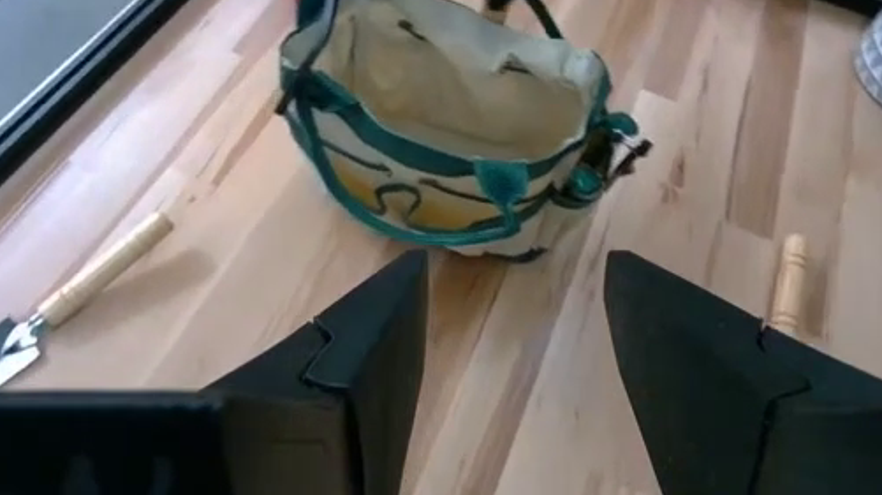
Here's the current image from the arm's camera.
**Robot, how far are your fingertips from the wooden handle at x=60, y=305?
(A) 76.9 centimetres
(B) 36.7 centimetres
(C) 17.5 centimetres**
B

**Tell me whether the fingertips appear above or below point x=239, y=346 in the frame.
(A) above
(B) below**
A

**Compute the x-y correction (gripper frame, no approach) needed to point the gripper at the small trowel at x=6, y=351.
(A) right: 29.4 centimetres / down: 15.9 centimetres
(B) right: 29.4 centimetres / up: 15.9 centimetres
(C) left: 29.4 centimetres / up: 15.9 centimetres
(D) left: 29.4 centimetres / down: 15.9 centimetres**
D

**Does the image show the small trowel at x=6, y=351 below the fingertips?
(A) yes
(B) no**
A

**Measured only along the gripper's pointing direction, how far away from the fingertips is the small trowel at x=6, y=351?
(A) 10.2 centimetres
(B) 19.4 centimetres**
B

